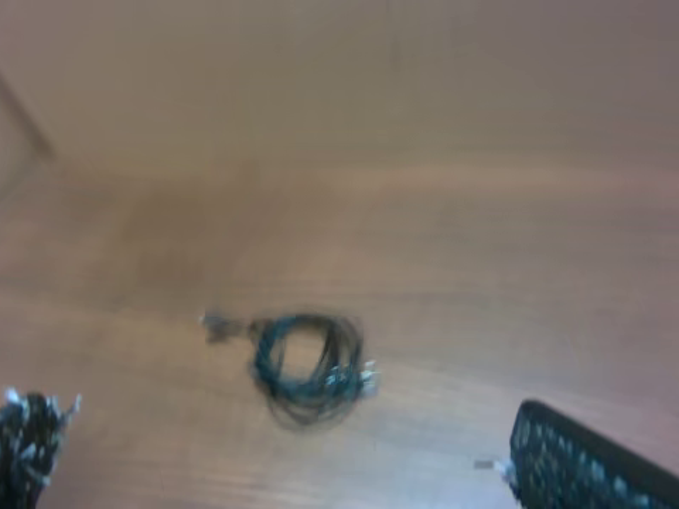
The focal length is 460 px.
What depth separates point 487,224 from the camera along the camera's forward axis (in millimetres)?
659

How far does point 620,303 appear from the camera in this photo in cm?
54.9

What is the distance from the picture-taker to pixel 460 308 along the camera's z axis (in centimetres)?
57.9

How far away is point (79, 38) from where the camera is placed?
2.538 feet

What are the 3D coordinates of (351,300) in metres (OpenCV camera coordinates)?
(0.014, 0.061, 0.613)

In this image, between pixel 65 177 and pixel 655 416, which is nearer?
pixel 655 416

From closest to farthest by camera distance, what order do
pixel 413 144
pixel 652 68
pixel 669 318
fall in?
pixel 669 318, pixel 652 68, pixel 413 144

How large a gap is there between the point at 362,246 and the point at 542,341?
0.850 feet

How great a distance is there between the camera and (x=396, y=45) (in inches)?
25.41

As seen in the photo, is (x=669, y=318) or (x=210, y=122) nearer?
(x=669, y=318)

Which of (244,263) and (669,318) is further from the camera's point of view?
(244,263)

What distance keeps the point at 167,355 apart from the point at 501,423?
416 mm

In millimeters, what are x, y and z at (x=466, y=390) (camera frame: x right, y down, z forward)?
(135, 148, 512)

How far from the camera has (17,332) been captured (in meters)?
0.68

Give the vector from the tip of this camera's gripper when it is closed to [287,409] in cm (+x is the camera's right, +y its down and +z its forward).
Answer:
(-5.0, 14.5, 43.6)

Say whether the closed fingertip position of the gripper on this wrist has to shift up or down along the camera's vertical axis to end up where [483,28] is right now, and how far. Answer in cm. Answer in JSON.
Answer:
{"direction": "up", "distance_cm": 32.2}

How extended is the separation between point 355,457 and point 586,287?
33.4 centimetres

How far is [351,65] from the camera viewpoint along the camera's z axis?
2.253 ft

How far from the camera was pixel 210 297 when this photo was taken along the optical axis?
0.66 metres

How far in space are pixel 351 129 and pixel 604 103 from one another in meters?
0.35

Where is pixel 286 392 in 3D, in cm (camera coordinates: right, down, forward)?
(-6.4, 16.4, 54.3)

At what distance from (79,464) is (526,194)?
0.69m

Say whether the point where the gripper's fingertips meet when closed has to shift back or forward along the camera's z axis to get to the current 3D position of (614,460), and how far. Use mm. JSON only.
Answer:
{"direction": "back", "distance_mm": 20}

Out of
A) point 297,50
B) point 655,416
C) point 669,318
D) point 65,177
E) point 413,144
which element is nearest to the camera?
point 655,416

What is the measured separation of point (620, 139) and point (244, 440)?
0.63 m

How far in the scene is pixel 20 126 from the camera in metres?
0.99

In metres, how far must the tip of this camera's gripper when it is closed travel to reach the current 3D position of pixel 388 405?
0.45
